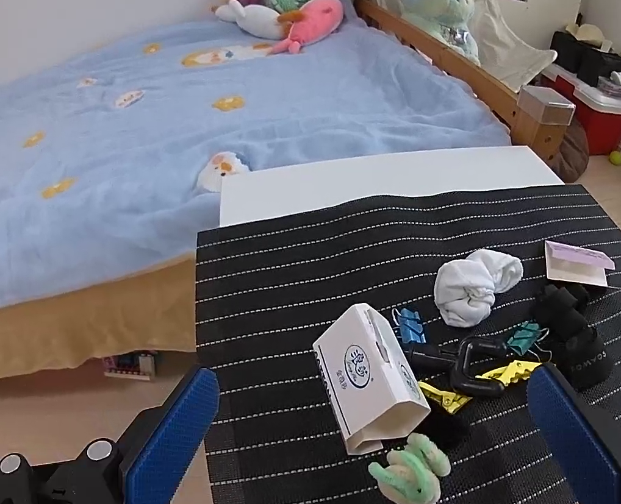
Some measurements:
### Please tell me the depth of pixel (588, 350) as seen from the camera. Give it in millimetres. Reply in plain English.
193 mm or so.

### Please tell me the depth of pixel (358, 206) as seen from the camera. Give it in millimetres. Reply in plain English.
343 mm or so.

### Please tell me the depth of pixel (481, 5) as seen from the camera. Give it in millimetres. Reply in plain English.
1090 mm or so.

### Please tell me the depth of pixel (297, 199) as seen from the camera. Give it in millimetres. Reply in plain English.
364 mm or so.

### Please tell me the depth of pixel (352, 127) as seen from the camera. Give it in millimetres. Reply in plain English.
533 mm or so.

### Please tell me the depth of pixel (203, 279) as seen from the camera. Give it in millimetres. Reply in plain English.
303 mm or so.

